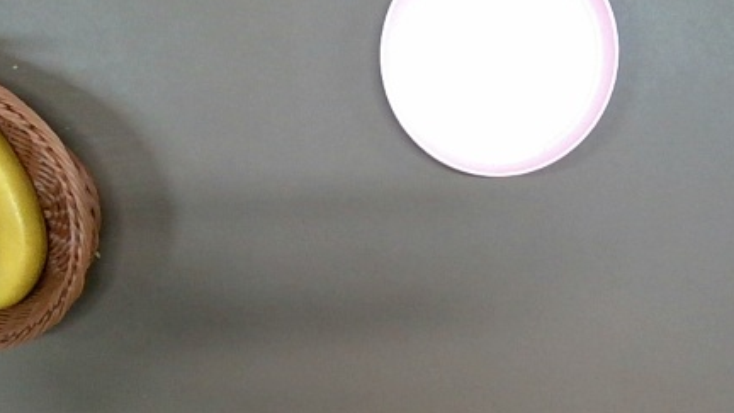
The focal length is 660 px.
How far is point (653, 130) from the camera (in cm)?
57.3
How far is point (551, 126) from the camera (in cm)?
56.6
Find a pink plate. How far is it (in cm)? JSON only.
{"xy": [500, 43], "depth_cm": 55.3}
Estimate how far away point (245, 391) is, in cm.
64.9
